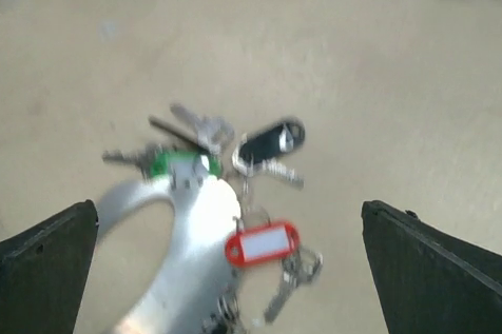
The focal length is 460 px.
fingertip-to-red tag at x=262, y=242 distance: 0.153 meters.
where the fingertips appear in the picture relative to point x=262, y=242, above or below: Above.
